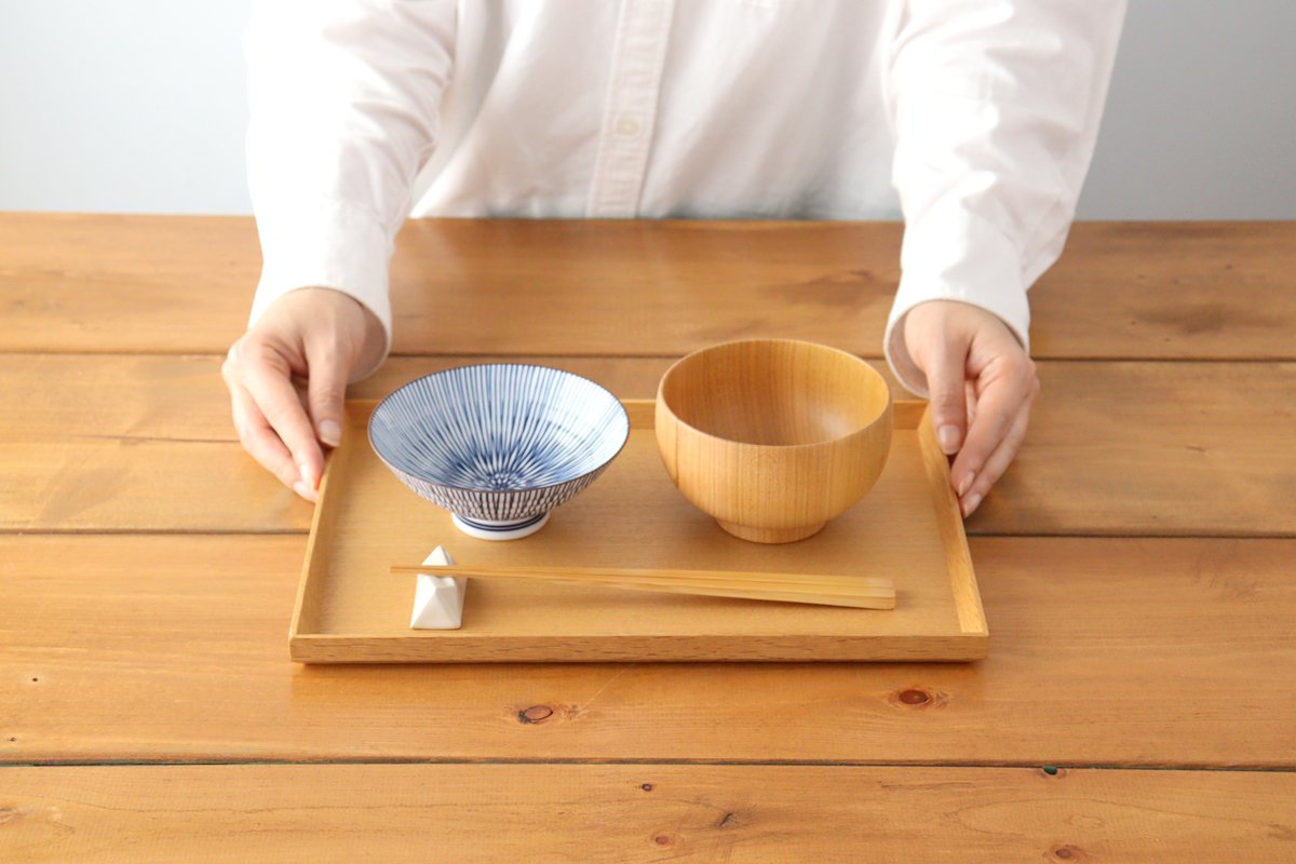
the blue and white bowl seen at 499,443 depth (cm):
96.1
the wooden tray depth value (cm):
93.2
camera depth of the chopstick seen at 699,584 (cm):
88.7
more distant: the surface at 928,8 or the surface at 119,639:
surface at 928,8
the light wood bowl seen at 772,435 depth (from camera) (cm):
96.8
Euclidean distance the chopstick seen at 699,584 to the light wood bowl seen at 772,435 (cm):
11.4
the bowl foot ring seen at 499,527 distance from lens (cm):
92.5
